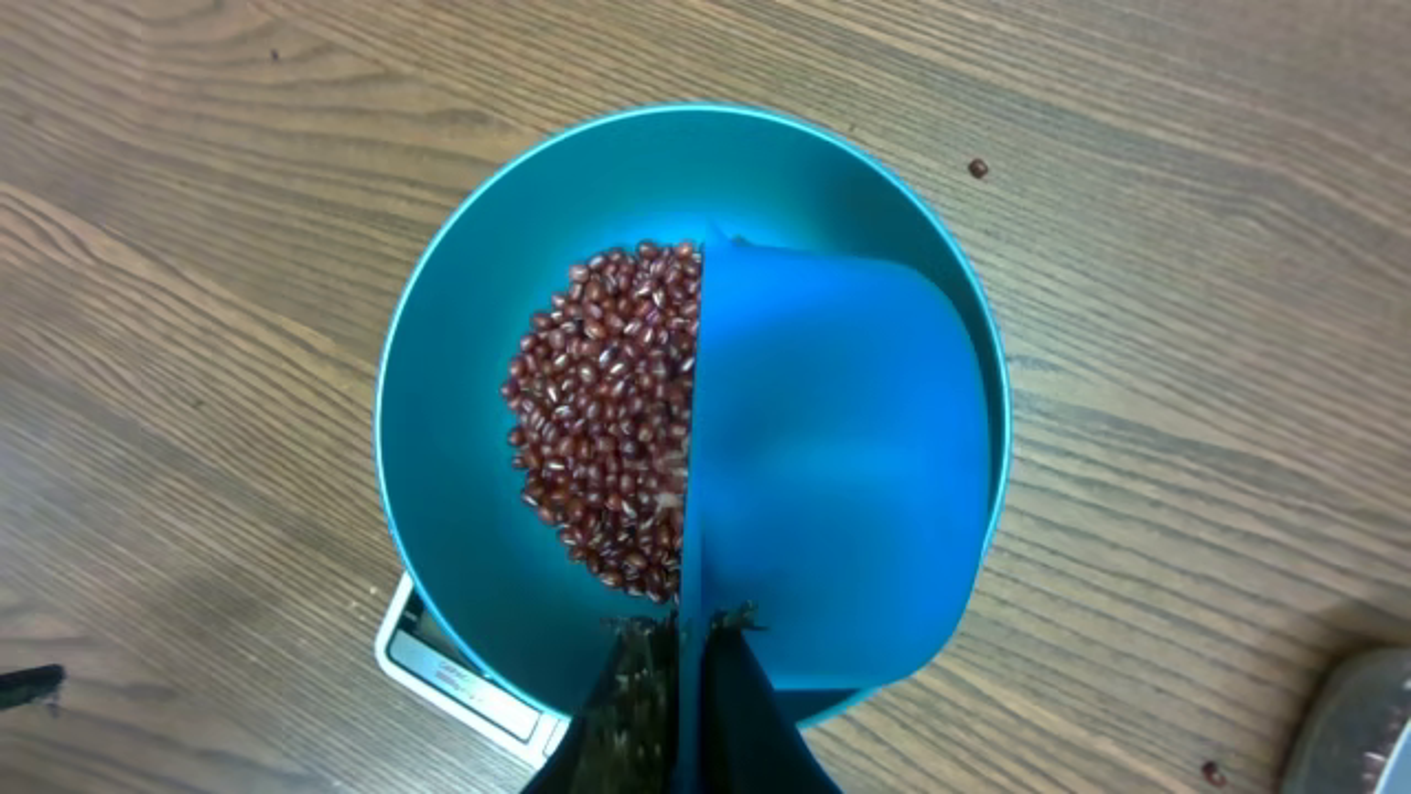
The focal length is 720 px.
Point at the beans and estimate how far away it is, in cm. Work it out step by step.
Position in the image: (596, 420)
Endpoints: (583, 564), (607, 252)
Span in the image = √((607 − 583)² + (564 − 252)²) = 313 px
Real span ≈ 10.2 cm
Depth = focal length × real span / span in the image = 720 × 10.2 / 313 = 23.5 cm
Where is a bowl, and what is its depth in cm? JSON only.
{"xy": [442, 378], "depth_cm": 21.3}
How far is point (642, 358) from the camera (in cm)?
23.4
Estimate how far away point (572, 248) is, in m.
0.234
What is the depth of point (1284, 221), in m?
0.265
